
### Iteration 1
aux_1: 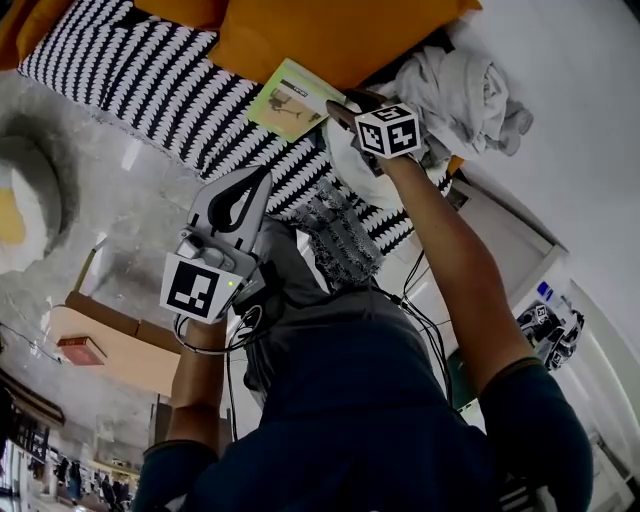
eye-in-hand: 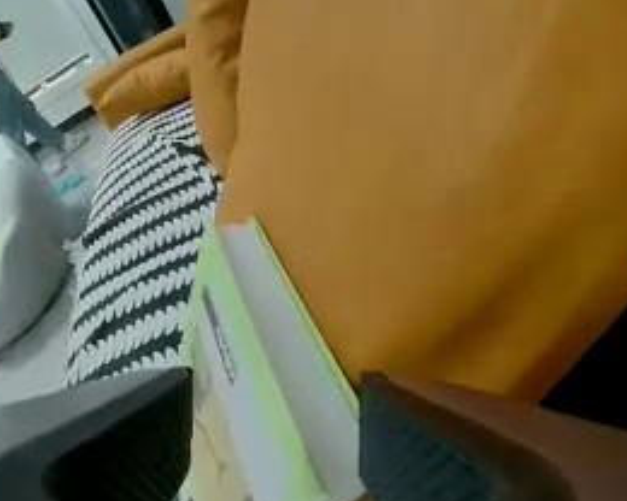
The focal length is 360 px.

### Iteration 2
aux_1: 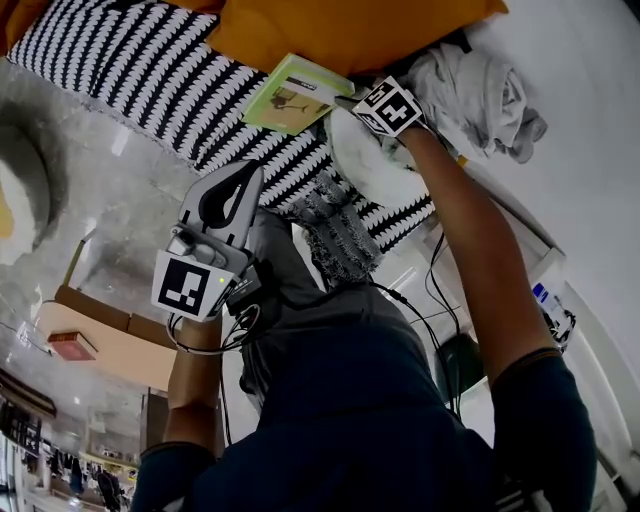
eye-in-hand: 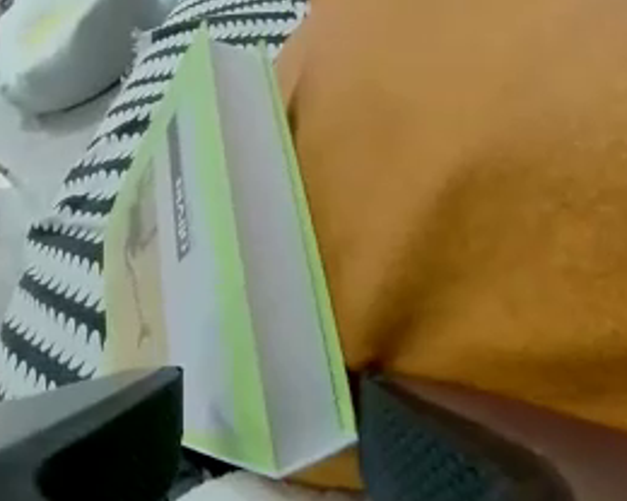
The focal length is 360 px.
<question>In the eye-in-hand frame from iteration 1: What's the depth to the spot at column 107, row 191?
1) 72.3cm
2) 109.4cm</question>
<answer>1</answer>
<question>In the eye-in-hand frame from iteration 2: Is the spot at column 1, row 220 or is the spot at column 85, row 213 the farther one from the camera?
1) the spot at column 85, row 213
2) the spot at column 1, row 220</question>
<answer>2</answer>
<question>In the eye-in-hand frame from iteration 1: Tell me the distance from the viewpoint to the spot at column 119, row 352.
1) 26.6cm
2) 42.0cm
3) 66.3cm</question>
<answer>2</answer>
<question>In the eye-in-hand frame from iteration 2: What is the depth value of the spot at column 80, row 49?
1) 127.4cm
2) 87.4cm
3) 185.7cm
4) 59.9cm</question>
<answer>2</answer>
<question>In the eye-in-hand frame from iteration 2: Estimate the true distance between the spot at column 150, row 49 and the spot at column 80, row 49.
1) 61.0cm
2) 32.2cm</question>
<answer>1</answer>
